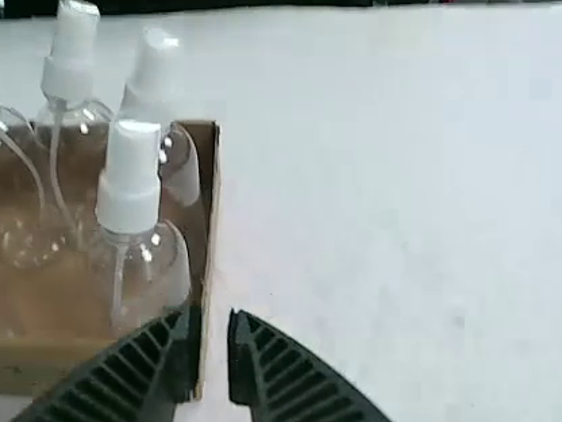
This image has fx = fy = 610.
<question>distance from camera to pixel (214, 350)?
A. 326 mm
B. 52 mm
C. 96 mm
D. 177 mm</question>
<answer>A</answer>
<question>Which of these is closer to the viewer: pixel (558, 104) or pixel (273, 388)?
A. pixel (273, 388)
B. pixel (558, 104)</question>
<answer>A</answer>
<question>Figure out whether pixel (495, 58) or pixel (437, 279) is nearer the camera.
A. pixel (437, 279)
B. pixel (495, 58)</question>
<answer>A</answer>
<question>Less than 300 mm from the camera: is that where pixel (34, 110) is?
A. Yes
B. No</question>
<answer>B</answer>
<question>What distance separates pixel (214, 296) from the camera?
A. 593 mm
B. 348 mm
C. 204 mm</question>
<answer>B</answer>
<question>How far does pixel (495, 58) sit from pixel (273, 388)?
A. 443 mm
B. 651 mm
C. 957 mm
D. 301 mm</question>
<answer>A</answer>
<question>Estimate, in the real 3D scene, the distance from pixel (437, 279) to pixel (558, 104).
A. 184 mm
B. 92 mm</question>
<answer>A</answer>
